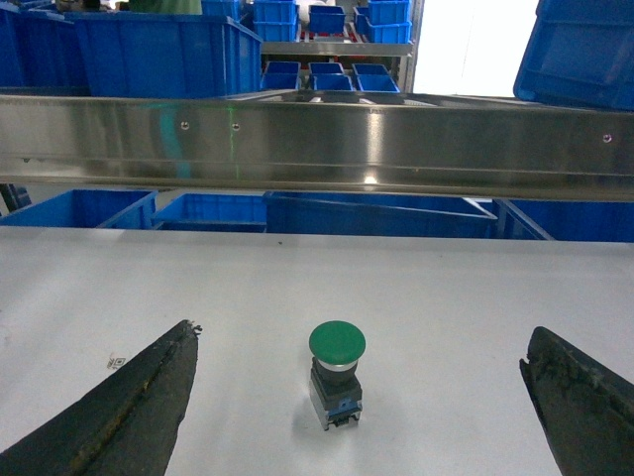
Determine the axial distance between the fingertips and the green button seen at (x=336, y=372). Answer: Approximately 10.5 cm
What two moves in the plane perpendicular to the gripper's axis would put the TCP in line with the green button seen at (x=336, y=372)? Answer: Left by 0.3 cm / down by 13.1 cm
